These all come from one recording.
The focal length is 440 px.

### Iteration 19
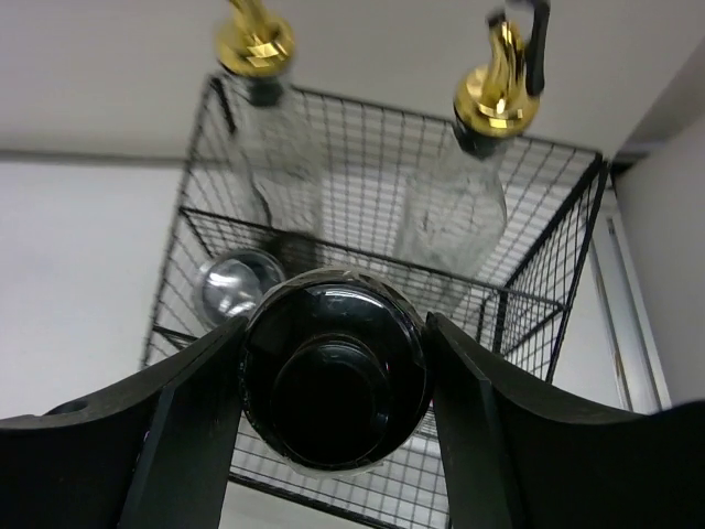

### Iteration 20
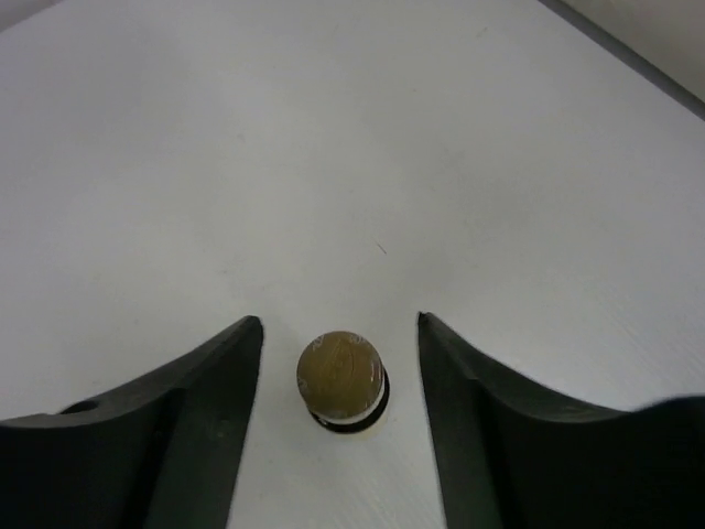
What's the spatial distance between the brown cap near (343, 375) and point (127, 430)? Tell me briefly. Estimated: 7.5 cm.
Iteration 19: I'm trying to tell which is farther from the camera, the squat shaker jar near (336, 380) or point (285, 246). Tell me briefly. The more distant is point (285, 246).
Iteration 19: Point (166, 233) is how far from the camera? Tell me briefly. Point (166, 233) sits about 49.6 cm away.
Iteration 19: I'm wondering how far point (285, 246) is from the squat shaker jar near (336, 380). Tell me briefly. 18.1 cm or so.
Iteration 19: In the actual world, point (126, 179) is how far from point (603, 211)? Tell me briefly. Just about 59.1 cm.
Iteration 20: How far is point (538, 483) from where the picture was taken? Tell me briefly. It's about 5.6 cm away.
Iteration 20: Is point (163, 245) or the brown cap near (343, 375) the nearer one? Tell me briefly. It's the brown cap near (343, 375).
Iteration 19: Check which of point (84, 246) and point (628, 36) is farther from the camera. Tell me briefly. Farther: point (84, 246)
